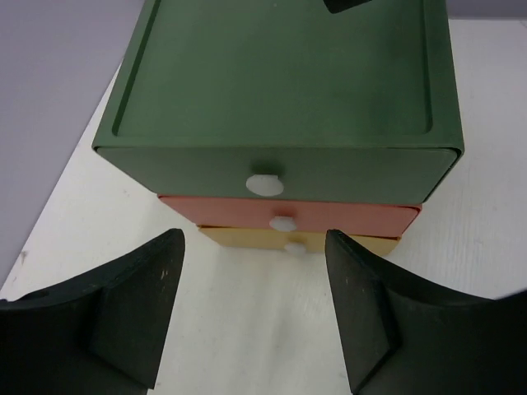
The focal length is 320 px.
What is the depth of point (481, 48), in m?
0.41
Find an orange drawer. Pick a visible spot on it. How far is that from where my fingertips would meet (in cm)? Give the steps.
Where the fingertips would meet: at (253, 237), depth ≈ 14.9 cm
Orange drawer: at (346, 216), depth ≈ 22.5 cm
Forward = object depth - fingertip depth = 22.5 - 14.9 = 7.6 cm
Right of the fingertips ≈ 6.2 cm
Down from the fingertips ≈ -0.6 cm
Total distance = √(forward² + right² + down²) = √(7.6² + 6.2² + (-0.6)²) = 9.8 cm
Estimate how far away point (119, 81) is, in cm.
18.8
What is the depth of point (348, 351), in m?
0.11
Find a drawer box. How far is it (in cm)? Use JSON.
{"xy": [279, 74], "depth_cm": 16.8}
